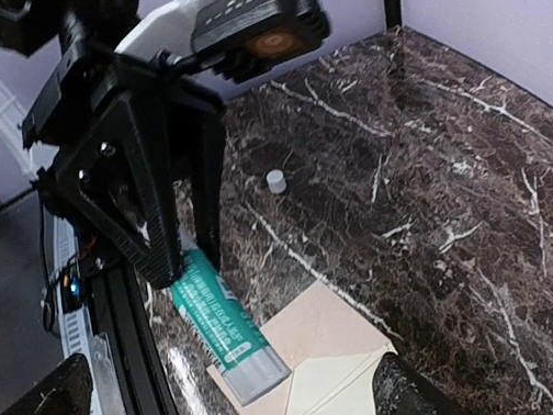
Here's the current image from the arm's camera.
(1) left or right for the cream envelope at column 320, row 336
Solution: Right
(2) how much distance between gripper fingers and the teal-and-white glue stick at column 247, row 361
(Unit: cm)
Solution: Approx. 3.6 centimetres
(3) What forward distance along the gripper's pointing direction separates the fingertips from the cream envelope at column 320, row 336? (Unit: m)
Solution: Approx. 0.198 metres
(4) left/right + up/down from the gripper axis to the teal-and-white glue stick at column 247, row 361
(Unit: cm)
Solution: 0.5 centimetres to the right and 2.5 centimetres down
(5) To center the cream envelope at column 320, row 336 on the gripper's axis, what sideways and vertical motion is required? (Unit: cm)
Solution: 9.2 centimetres to the right and 20.9 centimetres down
